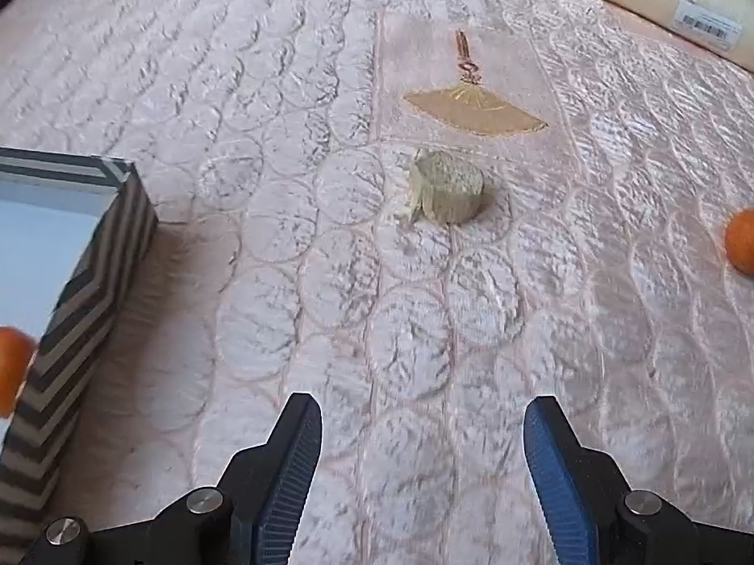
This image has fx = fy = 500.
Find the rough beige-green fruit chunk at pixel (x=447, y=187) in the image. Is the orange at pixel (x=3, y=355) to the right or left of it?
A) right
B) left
B)
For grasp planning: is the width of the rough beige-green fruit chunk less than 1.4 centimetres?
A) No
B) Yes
A)
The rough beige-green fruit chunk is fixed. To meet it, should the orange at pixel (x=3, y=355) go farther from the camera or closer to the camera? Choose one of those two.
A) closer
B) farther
B)
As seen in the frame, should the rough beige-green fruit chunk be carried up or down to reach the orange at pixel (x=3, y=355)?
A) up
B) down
B)
